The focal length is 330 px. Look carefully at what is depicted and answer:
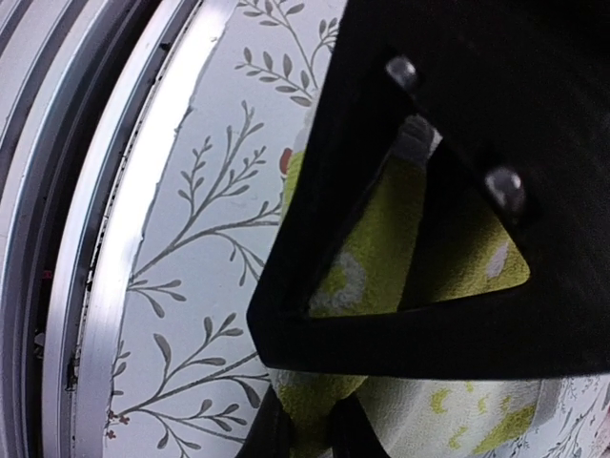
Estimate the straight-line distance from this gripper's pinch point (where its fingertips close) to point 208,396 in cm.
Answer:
3.6

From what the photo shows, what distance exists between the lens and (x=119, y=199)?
3.87 inches

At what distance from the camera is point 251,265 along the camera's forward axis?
0.101 metres

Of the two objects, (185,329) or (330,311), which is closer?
(330,311)

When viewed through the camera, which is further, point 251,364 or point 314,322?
point 251,364

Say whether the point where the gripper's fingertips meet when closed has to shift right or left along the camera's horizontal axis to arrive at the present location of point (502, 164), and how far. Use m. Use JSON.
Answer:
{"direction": "right", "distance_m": 0.021}

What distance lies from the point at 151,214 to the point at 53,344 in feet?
0.254

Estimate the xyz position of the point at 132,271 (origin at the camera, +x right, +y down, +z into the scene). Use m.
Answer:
(-0.055, 0.014, 0.092)

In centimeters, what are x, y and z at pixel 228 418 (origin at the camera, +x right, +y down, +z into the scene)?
(-2.8, 6.8, 10.0)

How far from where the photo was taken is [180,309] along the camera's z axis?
96 mm

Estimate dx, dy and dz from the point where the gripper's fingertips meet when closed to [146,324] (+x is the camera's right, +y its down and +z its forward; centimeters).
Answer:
(-5.3, -2.0, 0.0)

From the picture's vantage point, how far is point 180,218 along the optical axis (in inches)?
3.77

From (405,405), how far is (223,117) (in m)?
0.112

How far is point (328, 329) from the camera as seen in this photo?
57 mm

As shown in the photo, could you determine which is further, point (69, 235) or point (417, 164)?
point (69, 235)

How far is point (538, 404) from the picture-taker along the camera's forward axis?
0.111 m

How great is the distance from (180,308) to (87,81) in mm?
93

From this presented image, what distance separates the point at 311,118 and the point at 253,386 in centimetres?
9.3

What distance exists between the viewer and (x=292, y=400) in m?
0.072

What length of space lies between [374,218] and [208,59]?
0.250 feet

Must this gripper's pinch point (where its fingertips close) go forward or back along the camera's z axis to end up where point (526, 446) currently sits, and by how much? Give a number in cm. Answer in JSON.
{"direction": "forward", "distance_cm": 4.7}

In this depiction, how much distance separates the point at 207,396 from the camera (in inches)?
3.87

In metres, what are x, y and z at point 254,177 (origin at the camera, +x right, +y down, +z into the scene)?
(-0.017, -0.015, 0.101)

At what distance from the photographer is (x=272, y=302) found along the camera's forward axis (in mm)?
69

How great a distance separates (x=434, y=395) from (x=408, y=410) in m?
0.012
